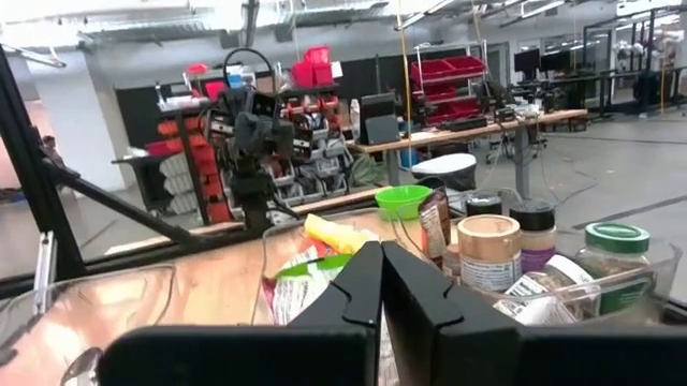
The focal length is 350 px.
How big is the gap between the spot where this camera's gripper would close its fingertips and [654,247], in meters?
0.309

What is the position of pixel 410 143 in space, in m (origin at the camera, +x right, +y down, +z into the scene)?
(0.467, -0.372, 2.468)

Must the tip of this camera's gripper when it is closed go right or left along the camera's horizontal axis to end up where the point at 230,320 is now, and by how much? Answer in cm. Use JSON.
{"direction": "left", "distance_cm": 16.4}

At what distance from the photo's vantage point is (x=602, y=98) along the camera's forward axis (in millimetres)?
5238

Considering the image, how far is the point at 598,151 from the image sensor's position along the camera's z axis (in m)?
4.288

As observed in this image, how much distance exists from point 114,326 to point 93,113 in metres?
5.292

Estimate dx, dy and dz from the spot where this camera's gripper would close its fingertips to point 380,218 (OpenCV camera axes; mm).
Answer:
(68, 31, 652)

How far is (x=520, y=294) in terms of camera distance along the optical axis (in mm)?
308

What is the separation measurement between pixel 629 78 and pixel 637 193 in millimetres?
3410

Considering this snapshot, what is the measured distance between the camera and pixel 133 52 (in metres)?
4.650

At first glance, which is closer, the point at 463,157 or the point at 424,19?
the point at 463,157

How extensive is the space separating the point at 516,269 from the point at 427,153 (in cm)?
287.3

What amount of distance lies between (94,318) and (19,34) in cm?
563.1

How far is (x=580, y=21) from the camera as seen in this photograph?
5093 mm

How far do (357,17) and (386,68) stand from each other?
0.850 metres

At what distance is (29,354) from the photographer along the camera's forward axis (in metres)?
0.457

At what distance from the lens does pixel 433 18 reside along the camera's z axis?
5051 millimetres

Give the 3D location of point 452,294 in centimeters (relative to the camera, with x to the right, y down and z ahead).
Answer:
(2.2, 2.0, 6.9)

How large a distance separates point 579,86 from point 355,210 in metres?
5.944

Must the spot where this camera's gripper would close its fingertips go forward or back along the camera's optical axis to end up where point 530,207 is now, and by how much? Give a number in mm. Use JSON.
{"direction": "forward", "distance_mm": 272}

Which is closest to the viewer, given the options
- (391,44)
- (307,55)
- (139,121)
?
(307,55)

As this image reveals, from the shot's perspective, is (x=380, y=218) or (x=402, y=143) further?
(x=402, y=143)

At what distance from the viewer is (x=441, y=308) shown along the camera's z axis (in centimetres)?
6.4

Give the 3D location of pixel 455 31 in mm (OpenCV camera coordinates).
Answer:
(1639, -2426, 5100)

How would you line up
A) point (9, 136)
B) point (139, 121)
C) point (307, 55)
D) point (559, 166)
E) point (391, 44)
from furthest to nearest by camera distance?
point (391, 44) > point (139, 121) > point (559, 166) > point (307, 55) > point (9, 136)

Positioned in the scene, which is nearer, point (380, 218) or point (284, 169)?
point (380, 218)

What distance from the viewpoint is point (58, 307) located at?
1.895 feet
